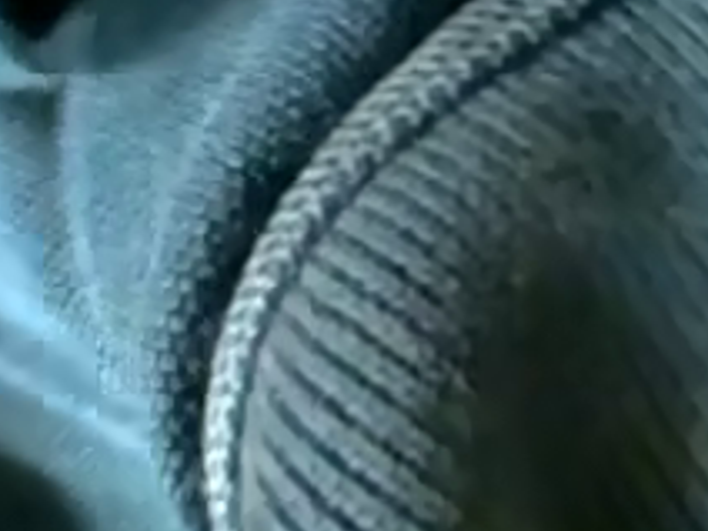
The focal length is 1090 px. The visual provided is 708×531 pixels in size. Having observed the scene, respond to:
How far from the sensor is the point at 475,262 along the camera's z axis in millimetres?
64

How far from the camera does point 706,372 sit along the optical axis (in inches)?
2.67

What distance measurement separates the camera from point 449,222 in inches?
2.53

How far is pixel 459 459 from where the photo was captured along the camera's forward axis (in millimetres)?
63

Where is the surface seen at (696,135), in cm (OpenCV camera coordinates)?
(2.1, -0.8, 6.5)

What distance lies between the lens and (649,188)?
66mm

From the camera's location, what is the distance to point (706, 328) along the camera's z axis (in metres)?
0.067

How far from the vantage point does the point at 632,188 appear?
2.61 inches

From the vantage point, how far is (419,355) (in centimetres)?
6.4

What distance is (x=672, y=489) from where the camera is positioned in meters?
0.069
